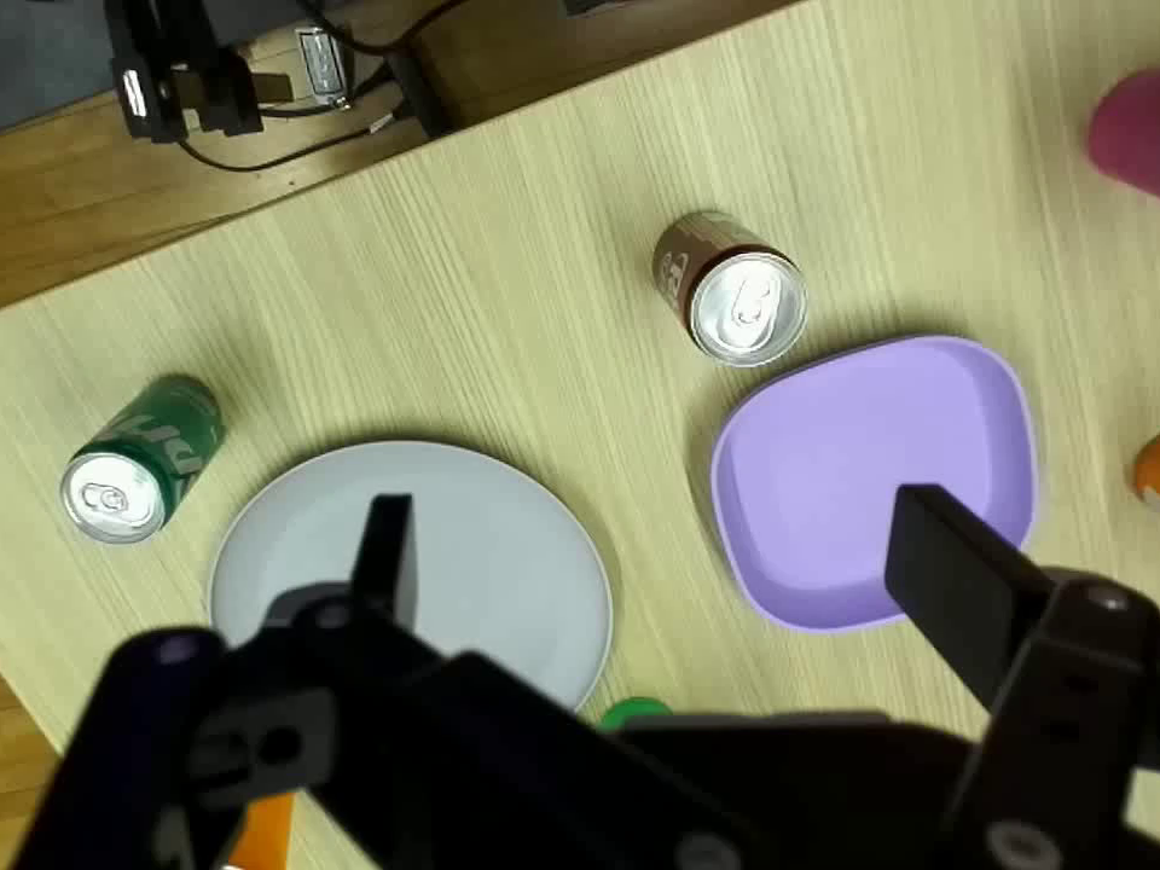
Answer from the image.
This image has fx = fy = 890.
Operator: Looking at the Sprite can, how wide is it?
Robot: I'd put it at 5.4 cm.
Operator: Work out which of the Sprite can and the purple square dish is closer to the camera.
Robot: Pretty sure it's the Sprite can.
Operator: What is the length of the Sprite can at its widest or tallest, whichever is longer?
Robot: It measures roughly 10.8 cm.
